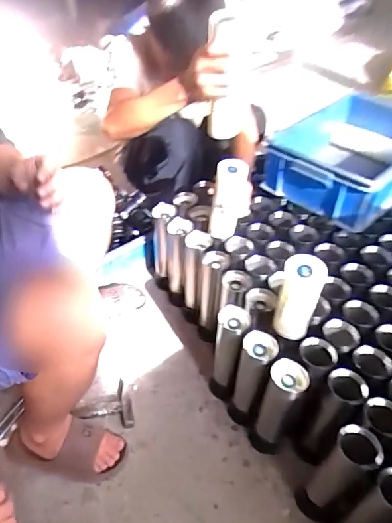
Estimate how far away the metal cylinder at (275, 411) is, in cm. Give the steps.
Opposite edges: (295, 361), (265, 452)
Real size ~ 19.8 cm
Size in pixels = sqrt((295 - 265)**2 + (452 - 361)**2) = 96 px
Focal length ~ 410 px
Depth = focal length * real size / size in pixels = 410 * 19.8 / 96 = 84.6 cm
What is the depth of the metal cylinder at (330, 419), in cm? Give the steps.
Opposite edges: (355, 371), (307, 461)
Real size ~ 20.1 cm
Size in pixels = sqrt((355 - 307)**2 + (461 - 371)**2) = 102 px
Depth = focal length * real size / size in pixels = 410 * 20.1 / 102 = 80.8 cm
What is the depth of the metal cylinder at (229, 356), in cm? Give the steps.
Opposite edges: (233, 304), (222, 398)
Real size ~ 21.4 cm
Size in pixels = sqrt((233 - 222)**2 + (398 - 304)**2) = 95 px
Depth = focal length * real size / size in pixels = 410 * 21.4 / 95 = 92.4 cm
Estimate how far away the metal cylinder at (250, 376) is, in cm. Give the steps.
Opposite edges: (264, 331), (243, 423)
Real size ~ 20.4 cm
Size in pixels = sqrt((264 - 243)**2 + (423 - 331)**2) = 94 px
Depth = focal length * real size / size in pixels = 410 * 20.4 / 94 = 89.0 cm
